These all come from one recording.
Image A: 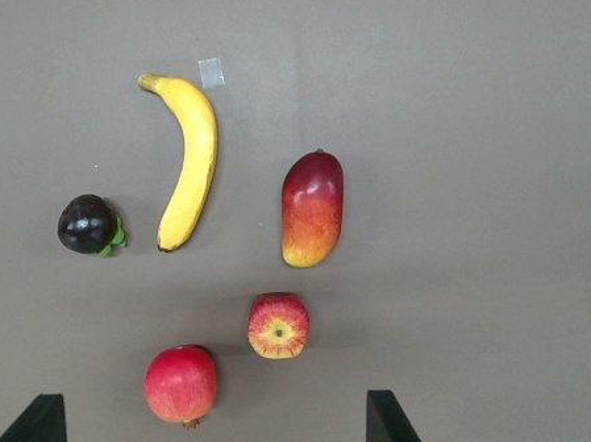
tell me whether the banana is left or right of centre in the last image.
left

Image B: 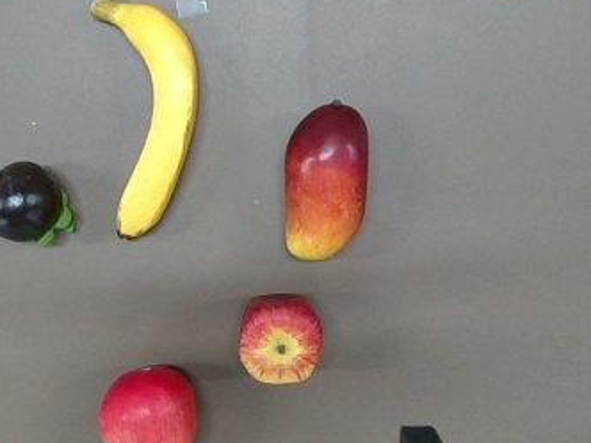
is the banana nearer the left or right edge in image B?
left

